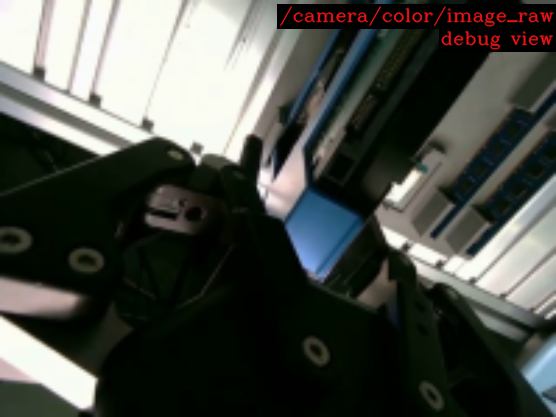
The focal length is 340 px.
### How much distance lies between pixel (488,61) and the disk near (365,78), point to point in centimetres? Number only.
17.7

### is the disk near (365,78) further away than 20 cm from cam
no

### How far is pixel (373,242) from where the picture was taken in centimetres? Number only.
13.0

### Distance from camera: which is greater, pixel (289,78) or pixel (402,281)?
pixel (289,78)

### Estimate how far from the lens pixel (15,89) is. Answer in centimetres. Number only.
24.5

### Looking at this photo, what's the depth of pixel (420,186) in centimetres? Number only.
26.0

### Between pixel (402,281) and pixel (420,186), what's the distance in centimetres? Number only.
17.3

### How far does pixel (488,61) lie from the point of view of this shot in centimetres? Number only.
22.8

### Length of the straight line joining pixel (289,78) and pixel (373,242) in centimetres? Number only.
14.9

